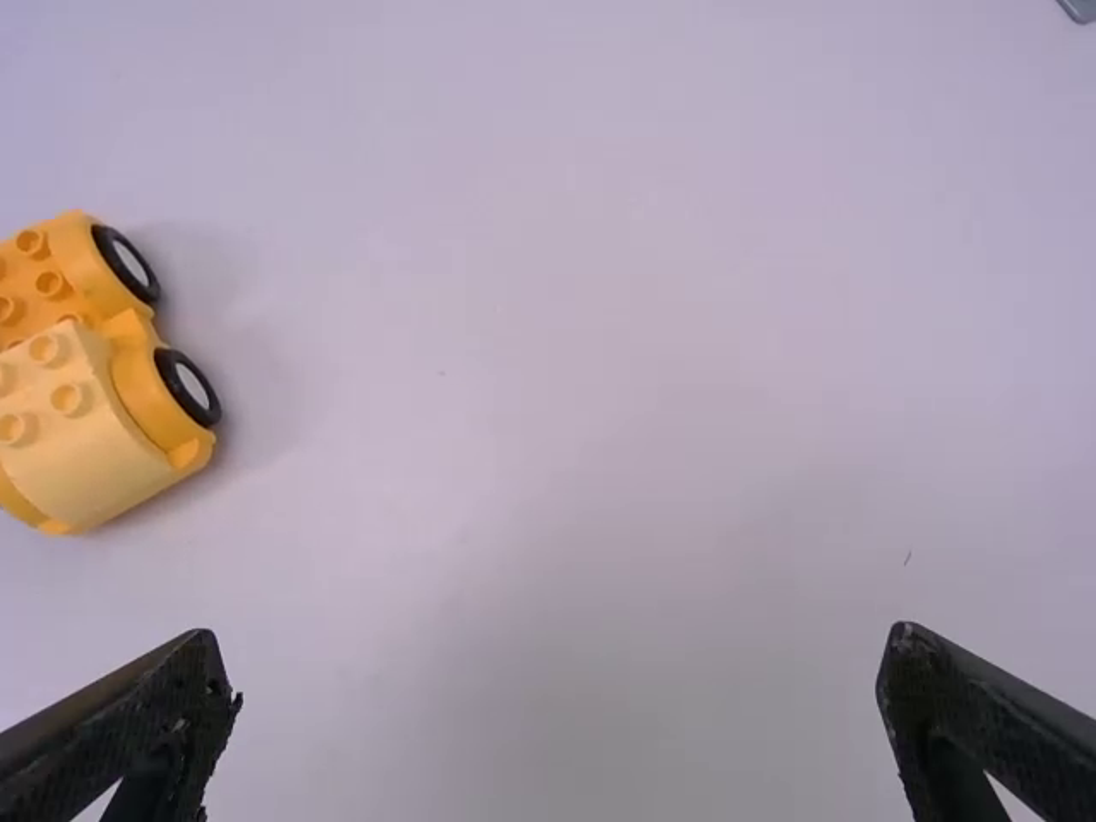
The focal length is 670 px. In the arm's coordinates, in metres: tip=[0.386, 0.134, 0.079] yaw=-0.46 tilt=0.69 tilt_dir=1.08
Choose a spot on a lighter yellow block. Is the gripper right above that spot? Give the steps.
Lighter yellow block: pixel (77, 430)
Spot straight below the gripper: (547, 621)
Gap right in the image ≈ -0.126 m
Gap up in the image ≈ 0.052 m
Image right, in the arm's axes = (cos(yaw), sin(yaw)) = (cos(-0.46), sin(-0.46)) = (0.896, -0.444)
Image up, in the arm's axes = (-sin(yaw), cos(yaw)) = (0.444, 0.896)
Move = gap right * image right + gap up * image up = -0.126 * (0.896, -0.444) + 0.052 * (0.444, 0.896) = (-0.090, 0.103) m
New position = tip + move = (0.386, 0.134) + (-0.090, 0.103) = (0.296, 0.237) m
Distance to move = sqrt((-0.090)^2 + 0.103^2) = 0.137 m
Lined up (within 0.02 m)? 0.137 >= 0.02, so no
